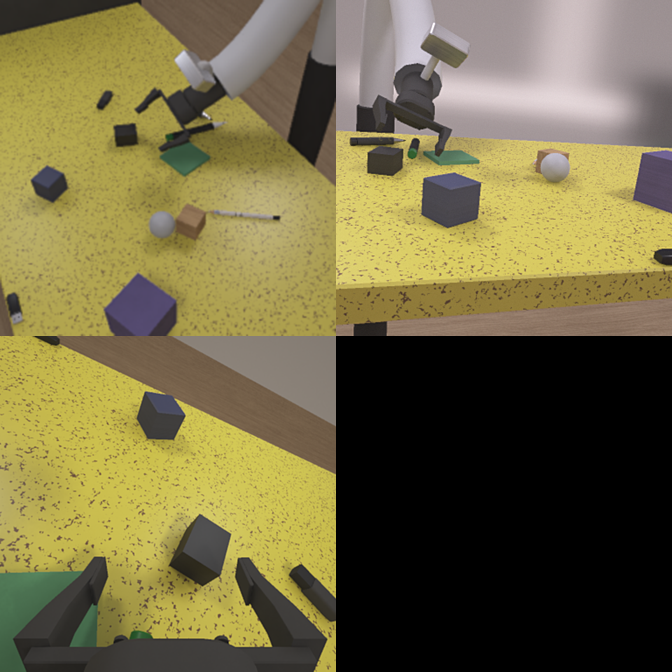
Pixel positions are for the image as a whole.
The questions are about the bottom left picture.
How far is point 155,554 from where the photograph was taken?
0.174m

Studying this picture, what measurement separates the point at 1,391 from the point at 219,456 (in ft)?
0.829

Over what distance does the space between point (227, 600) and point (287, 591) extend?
0.239 feet

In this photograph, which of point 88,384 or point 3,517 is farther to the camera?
point 88,384

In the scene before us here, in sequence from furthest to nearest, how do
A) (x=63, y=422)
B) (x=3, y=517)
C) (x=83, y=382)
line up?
(x=83, y=382)
(x=63, y=422)
(x=3, y=517)

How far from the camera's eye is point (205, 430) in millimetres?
328

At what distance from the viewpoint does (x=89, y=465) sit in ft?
0.667

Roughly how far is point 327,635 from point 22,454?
30.9 centimetres

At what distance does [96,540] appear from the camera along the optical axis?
0.163 metres

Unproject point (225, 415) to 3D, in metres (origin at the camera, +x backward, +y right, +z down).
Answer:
(-2.614, 0.707, -1.077)

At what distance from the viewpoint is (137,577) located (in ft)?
0.518

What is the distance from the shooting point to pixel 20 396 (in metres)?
0.222

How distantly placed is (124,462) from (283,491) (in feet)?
0.768

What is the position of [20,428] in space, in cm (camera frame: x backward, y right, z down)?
(-19.8, -13.2, -6.8)

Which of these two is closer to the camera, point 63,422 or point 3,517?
point 3,517

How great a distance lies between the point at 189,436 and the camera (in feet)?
0.989

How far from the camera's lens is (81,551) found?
154 millimetres

